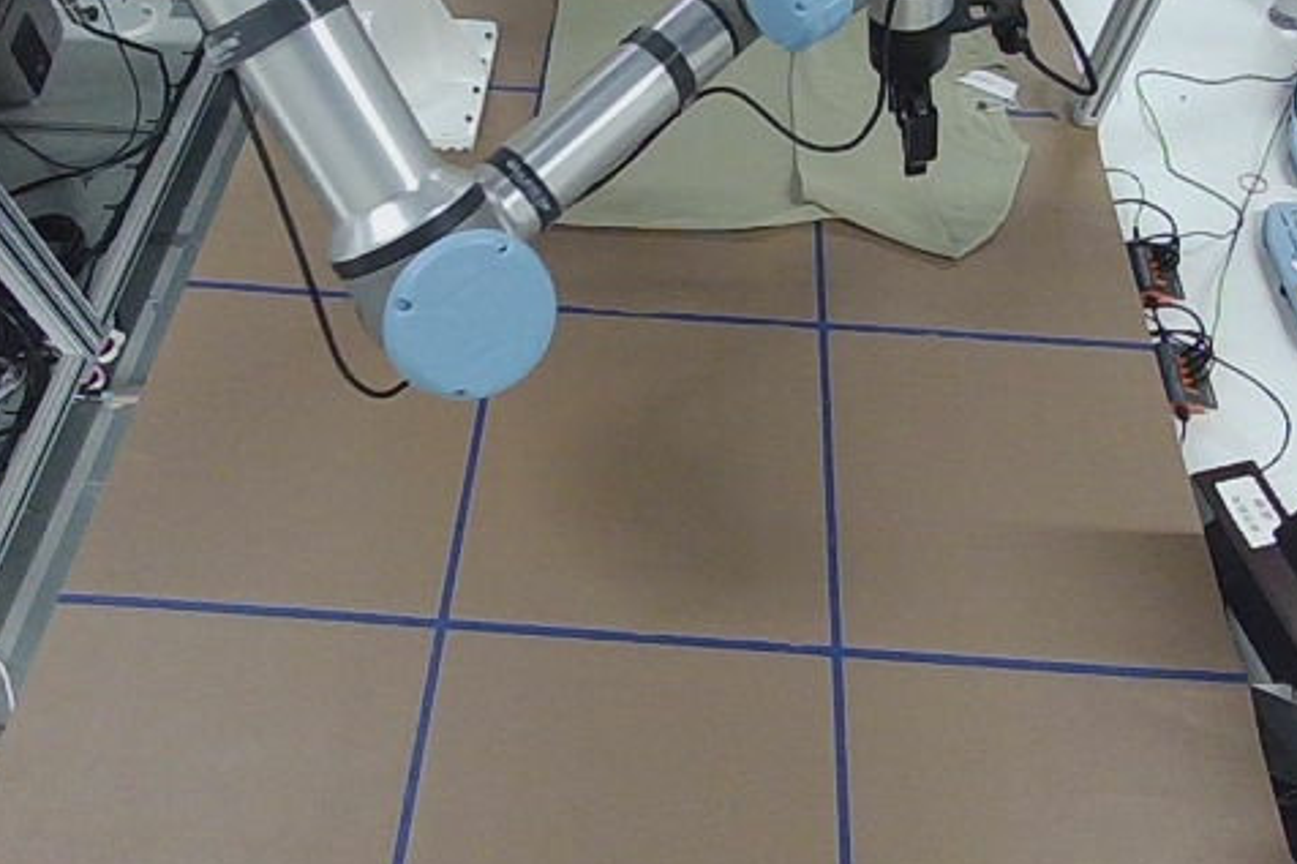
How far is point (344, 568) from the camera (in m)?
1.06
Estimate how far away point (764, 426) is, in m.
1.16
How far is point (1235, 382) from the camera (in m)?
1.31
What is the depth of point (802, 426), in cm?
115.4
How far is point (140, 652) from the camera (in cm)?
100.5
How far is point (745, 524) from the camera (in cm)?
108.3
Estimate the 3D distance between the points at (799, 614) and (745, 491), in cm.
14.5
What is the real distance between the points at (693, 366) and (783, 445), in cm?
14.5
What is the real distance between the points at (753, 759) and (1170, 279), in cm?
89.2
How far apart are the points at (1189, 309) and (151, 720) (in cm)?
135.1
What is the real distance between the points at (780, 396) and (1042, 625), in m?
0.37
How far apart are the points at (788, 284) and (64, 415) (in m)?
1.55
